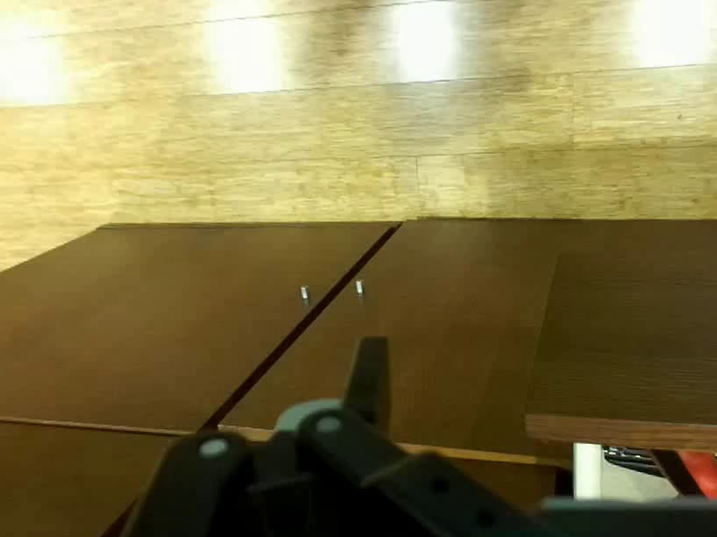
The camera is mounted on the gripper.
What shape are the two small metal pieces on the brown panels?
Small cylinders
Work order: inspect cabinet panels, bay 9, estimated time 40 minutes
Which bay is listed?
Bay 9
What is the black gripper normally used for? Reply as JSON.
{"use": "grasping and holding objects"}
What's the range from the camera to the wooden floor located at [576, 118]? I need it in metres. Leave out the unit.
1.14
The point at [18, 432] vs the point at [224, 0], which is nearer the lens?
point at [18, 432]
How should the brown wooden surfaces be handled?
Gently, avoiding scratches
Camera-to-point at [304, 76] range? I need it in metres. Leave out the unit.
1.30
